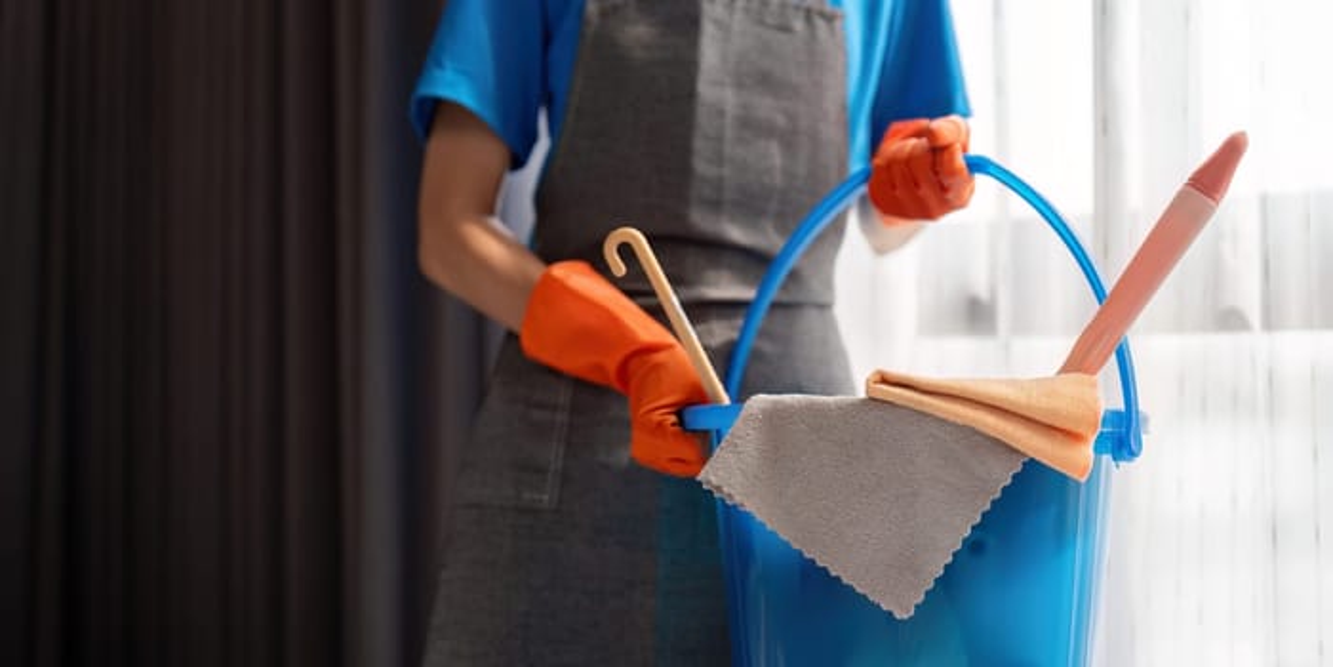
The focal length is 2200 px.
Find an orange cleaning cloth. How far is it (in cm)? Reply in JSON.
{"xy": [1010, 412], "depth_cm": 150.7}
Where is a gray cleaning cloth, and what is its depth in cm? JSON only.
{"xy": [863, 486], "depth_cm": 153.7}
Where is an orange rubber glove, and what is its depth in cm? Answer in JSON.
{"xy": [617, 359], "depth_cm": 178.6}
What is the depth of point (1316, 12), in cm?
191.4
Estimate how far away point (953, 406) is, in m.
1.513
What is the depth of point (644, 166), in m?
1.948
